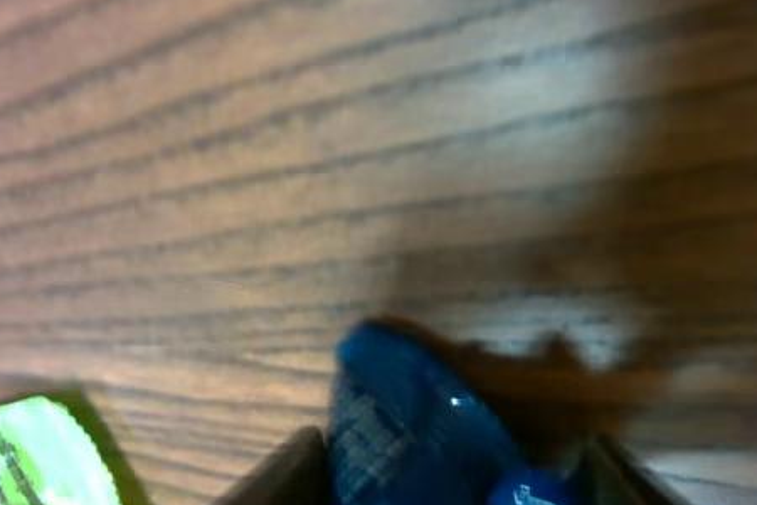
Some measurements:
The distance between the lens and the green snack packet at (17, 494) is 144 mm.
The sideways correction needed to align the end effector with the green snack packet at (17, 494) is 116 mm to the left.
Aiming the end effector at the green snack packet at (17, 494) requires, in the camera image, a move down.
